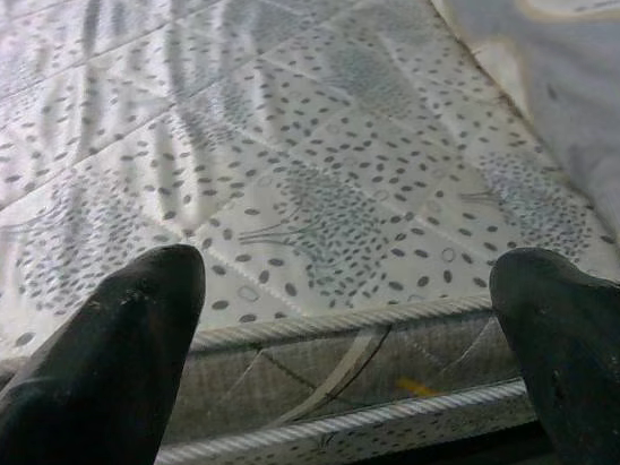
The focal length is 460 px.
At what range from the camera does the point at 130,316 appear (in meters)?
0.07

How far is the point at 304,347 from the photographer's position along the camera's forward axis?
0.800ft

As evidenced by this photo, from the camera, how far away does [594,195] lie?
1.035 ft

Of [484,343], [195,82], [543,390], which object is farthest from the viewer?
[195,82]

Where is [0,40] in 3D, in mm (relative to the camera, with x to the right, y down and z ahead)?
(-263, -164, 401)

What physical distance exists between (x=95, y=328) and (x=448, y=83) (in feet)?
1.40

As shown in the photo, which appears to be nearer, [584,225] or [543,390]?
[543,390]

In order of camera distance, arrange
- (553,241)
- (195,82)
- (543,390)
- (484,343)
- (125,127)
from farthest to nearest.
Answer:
(195,82)
(125,127)
(553,241)
(484,343)
(543,390)

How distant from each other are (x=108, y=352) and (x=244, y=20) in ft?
1.50

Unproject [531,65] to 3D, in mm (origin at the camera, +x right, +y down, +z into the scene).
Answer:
(178, -135, 368)

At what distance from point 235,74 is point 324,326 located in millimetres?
247

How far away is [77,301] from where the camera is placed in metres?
0.24

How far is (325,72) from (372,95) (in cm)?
4.9

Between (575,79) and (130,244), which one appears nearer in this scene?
(130,244)

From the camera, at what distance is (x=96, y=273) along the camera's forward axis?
0.841 feet

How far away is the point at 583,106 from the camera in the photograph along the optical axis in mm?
317

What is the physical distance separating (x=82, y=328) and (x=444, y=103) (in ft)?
1.29

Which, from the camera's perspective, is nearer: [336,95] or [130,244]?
[130,244]

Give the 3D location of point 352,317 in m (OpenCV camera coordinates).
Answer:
(0.023, 0.047, 0.251)

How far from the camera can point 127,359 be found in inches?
2.59

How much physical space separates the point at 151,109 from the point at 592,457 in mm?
353

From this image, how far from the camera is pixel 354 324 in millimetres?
250

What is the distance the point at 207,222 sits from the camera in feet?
0.94
